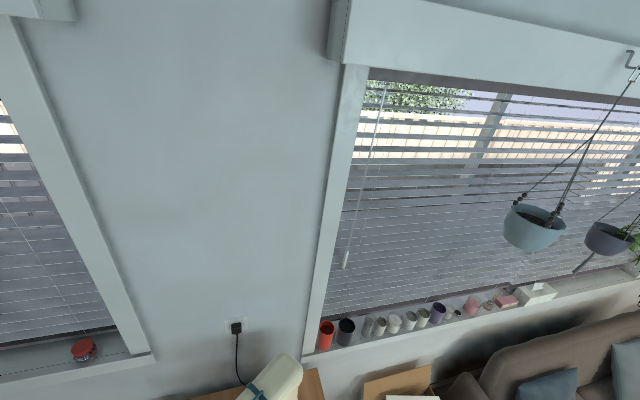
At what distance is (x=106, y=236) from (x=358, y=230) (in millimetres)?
765

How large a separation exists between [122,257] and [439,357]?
1901mm

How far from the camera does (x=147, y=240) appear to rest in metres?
0.653

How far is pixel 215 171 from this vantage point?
23.82 inches

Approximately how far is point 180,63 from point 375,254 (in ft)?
3.000

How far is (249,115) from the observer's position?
0.558 metres

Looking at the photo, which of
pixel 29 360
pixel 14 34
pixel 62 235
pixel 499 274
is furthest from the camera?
pixel 499 274

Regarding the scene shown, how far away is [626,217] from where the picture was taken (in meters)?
1.561

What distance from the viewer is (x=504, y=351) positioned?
143.6cm

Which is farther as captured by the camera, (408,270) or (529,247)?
(408,270)

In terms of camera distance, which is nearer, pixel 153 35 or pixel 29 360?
pixel 153 35

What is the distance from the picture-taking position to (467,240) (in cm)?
116.5

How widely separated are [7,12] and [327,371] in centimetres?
160.0

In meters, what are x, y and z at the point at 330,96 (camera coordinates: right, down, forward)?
(0.024, -0.237, 0.584)

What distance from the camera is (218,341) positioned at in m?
0.959

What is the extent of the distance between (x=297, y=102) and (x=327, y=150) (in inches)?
5.61

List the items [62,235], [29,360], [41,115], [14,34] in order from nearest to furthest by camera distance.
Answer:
[14,34] < [41,115] < [62,235] < [29,360]

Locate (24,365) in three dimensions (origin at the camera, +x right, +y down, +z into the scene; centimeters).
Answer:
(-91.3, 51.1, 78.7)

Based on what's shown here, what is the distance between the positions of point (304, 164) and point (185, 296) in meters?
0.561

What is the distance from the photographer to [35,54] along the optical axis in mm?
418

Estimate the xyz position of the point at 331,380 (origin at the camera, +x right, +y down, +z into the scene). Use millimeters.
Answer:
(64, 1012, 1427)

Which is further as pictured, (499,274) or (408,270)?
(499,274)

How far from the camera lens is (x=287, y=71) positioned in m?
0.532
